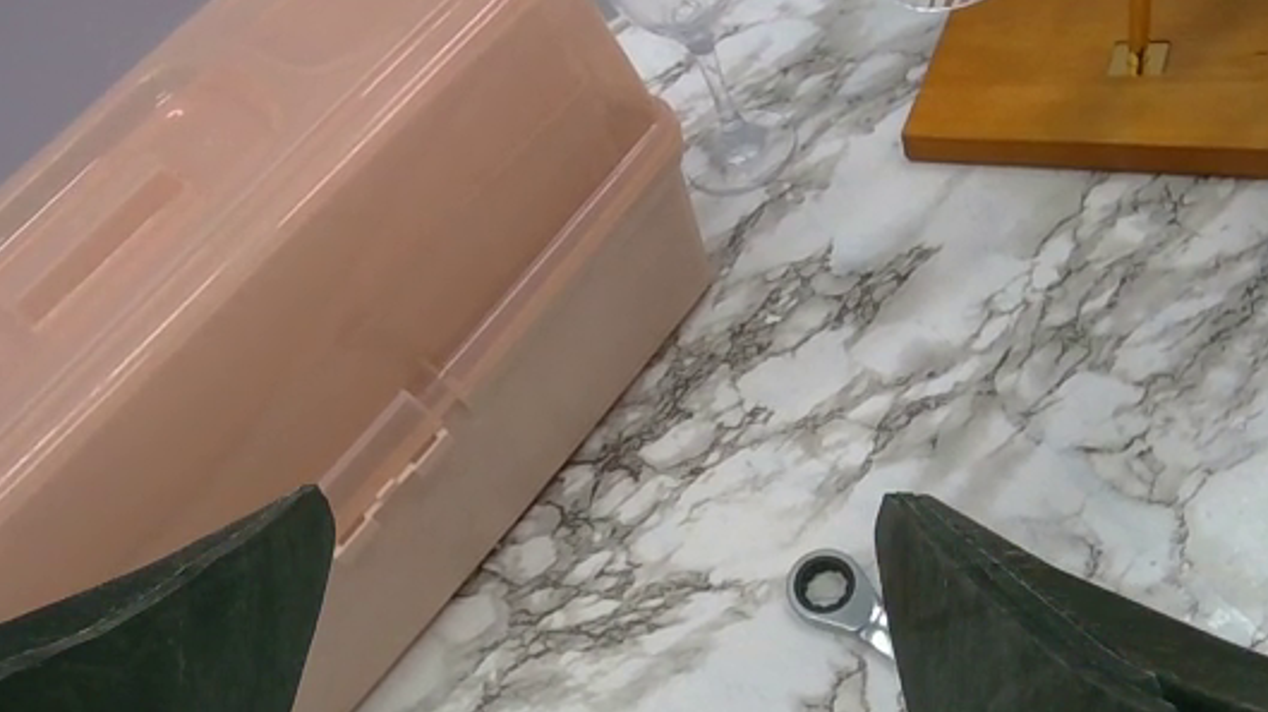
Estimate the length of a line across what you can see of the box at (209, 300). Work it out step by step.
Physical size ≈ 26.5 cm
Edges: (46, 152), (486, 551)
Size in pixels = √((486 - 46)² + (551 - 152)²) = 594 px
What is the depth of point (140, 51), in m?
0.58
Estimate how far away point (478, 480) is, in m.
0.43
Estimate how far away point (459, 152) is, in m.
0.36
